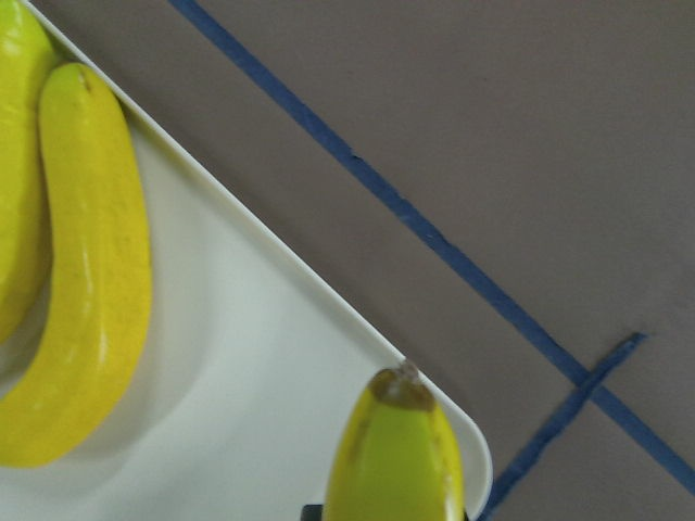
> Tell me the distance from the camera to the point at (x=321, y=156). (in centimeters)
About 26.0 cm
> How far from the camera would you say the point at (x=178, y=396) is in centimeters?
About 24.9 cm
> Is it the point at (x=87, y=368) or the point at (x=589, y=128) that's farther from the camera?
The point at (x=589, y=128)
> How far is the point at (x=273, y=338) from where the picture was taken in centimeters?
About 25.2 cm
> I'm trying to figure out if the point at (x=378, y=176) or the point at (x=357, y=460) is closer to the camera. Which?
The point at (x=357, y=460)
